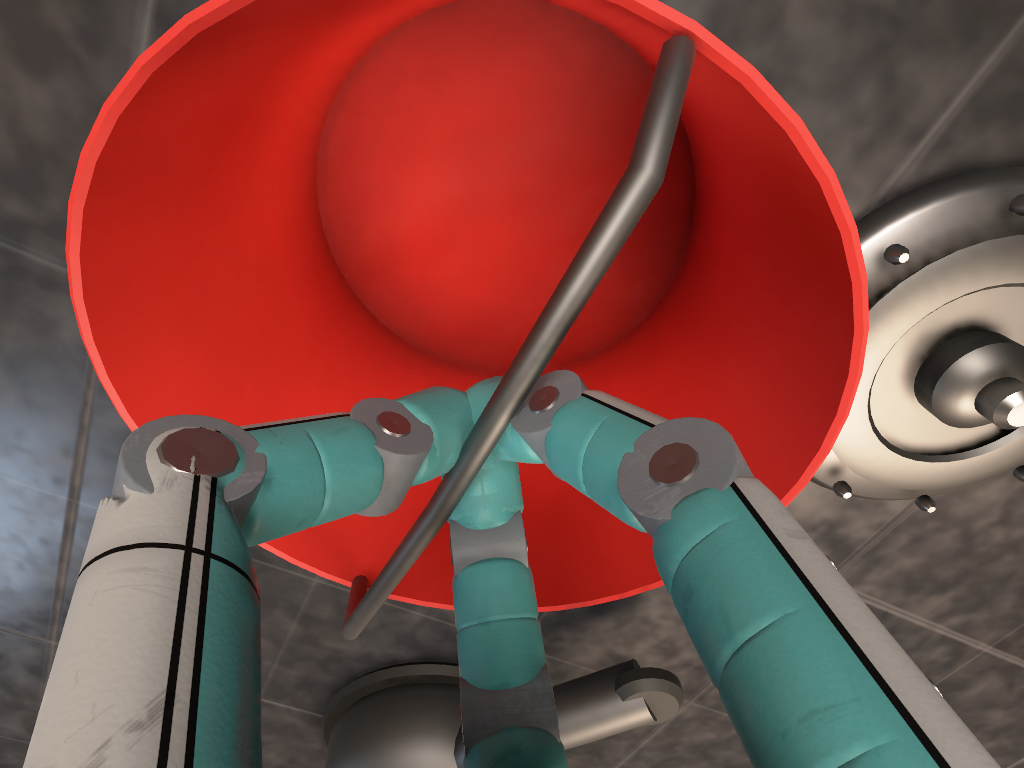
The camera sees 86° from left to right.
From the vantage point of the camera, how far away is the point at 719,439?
0.075 meters

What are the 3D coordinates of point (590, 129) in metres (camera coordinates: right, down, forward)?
(0.033, -0.106, 0.229)

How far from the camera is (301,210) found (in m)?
0.241

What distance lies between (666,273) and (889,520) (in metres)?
0.599

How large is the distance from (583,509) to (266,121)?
0.184 meters

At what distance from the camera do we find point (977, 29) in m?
0.423

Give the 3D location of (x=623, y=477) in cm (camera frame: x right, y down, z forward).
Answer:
(1.6, 1.4, 8.0)

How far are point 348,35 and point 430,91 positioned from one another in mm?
55

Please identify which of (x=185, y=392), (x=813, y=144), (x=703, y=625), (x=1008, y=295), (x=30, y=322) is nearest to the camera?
(x=703, y=625)

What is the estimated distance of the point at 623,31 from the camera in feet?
0.549

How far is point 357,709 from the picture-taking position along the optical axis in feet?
2.612

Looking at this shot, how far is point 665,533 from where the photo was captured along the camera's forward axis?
7.1cm

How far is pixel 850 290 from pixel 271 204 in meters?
0.199

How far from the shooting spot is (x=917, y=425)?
552mm

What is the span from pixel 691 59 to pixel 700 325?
0.494 feet

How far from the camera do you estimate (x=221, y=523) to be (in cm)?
6.7

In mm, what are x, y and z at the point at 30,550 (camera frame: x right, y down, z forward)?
(-613, 212, 699)

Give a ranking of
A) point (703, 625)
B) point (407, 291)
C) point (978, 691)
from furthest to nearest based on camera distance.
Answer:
point (978, 691), point (407, 291), point (703, 625)

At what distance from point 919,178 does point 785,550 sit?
22.11 inches

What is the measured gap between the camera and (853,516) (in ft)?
2.185

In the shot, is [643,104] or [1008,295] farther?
[1008,295]

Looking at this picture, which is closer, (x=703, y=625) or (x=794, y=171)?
(x=703, y=625)

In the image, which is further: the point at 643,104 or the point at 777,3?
the point at 777,3
